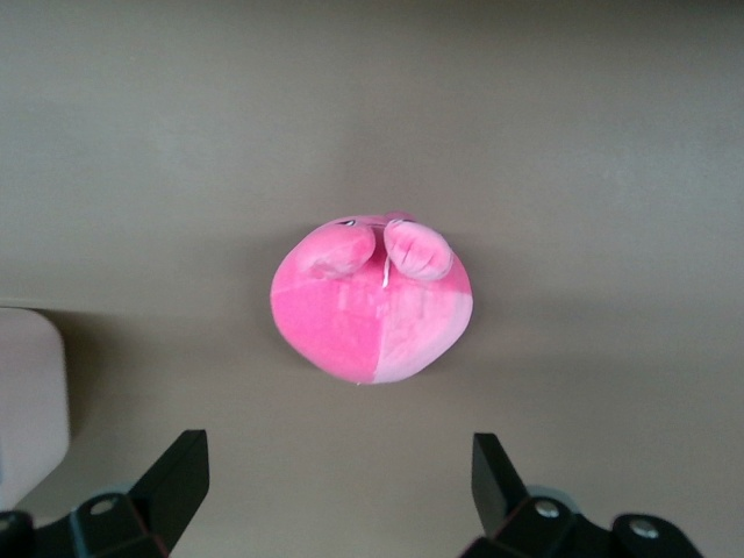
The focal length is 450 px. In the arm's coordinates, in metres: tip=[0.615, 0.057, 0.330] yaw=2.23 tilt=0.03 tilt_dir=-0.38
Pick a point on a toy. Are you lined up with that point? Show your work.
Toy: pixel (372, 305)
Spot straight below the gripper: (364, 322)
Gap right in the picture ≈ 0.007 m
Gap up in the picture ≈ 0.015 m
Picture right, in the arm's axes = (cos(yaw), sin(yaw)) = (cos(2.23), sin(2.23)) = (-0.612, 0.790)
Picture up, in the arm's axes = (-sin(yaw), cos(yaw)) = (-0.790, -0.612)
Move = gap right · picture right + gap up · picture up = 0.007 · (-0.612, 0.790) + 0.015 · (-0.790, -0.612) = (-0.016, -0.004) m
Target = tip + move = (0.615, 0.057) + (-0.016, -0.004) = (0.599, 0.053) m
Length of the move = √((-0.016)² + (-0.004)²) = 0.016 m
Lined up (within 0.02 m)? 0.016 < 0.02, so yes
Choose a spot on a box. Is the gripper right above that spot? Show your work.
Box: pixel (29, 395)
Spot straight below the gripper: (364, 322)
Gap right in the picture ≈ -0.330 m
Gap up in the picture ≈ -0.082 m
Picture right, in the arm's axes = (cos(yaw), sin(yaw)) = (cos(2.23), sin(2.23)) = (-0.612, 0.790)
Picture up, in the arm's axes = (-sin(yaw), cos(yaw)) = (-0.790, -0.612)
Move = gap right · picture right + gap up · picture up = -0.330 · (-0.612, 0.790) + (-0.082) · (-0.790, -0.612) = (0.267, -0.211) m
Target = tip + move = (0.615, 0.057) + (0.267, -0.211) = (0.882, -0.154) m
Length of the move = √(0.267² + (-0.211)²) = 0.340 m
Lined up (within 0.02 m)? 0.340 ≥ 0.02, so no
